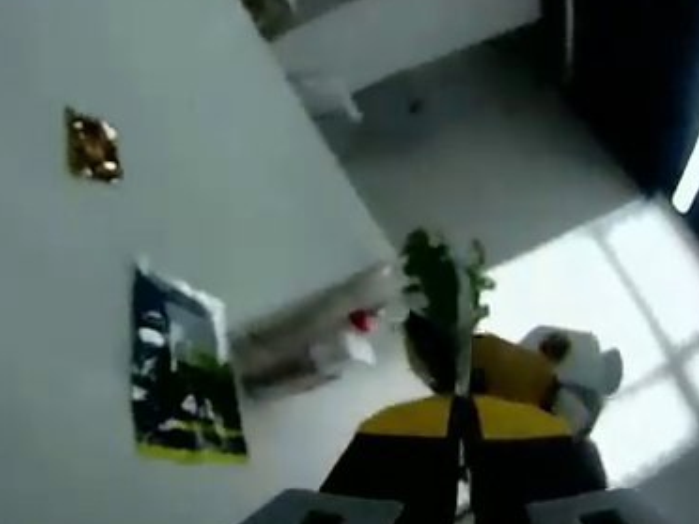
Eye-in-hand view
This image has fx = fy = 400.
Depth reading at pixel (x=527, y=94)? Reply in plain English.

It's about 3.11 metres away.

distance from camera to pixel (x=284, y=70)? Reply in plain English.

2.80 metres, roughly.

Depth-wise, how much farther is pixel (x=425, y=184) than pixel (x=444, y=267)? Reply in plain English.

It's 1.97 metres farther away.

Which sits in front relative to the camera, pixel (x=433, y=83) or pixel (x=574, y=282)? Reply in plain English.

It's pixel (x=574, y=282).

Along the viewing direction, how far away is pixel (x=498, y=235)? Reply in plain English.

Pixel (x=498, y=235) sits about 2.72 metres away.

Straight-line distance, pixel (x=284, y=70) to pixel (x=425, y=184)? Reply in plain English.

About 1.45 metres.

